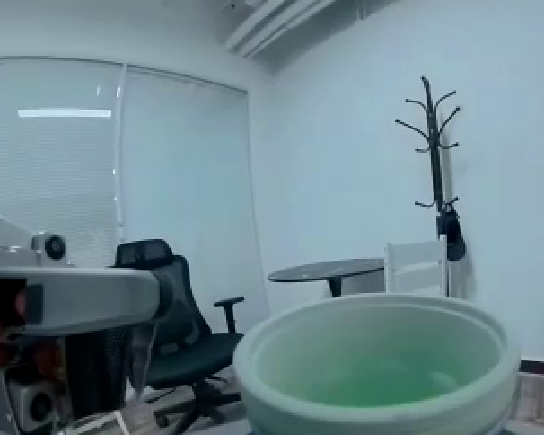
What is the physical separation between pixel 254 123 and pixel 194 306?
5.790 feet

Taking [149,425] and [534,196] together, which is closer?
[534,196]

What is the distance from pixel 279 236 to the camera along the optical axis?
2.64 metres

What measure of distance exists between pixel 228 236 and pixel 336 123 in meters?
1.29

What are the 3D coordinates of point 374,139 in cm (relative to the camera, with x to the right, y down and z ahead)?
(66.9, -56.6, 179.9)

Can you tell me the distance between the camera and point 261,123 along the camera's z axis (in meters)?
2.74

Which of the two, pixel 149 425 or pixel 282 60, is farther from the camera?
pixel 282 60

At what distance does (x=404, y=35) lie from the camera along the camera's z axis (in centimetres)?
163.1

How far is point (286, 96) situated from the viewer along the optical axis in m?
2.62

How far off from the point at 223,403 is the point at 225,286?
1.16m

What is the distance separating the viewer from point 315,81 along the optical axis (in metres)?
2.31

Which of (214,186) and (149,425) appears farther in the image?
(214,186)

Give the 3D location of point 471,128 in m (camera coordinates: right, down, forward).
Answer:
(1.067, -0.577, 1.262)

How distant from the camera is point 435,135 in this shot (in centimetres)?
129.8

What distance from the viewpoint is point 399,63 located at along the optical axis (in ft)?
5.44

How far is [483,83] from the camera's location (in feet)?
3.93

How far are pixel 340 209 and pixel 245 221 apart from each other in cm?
93.3

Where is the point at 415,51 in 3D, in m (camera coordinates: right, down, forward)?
(0.839, -1.167, 1.560)

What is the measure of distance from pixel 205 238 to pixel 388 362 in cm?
233.8

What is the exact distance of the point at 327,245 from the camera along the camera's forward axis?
7.014 ft

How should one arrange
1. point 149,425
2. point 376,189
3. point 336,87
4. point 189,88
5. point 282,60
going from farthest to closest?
point 282,60 > point 189,88 > point 336,87 > point 376,189 > point 149,425

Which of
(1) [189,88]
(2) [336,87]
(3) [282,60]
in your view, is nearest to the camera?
(2) [336,87]

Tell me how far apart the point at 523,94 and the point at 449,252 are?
39.20 inches
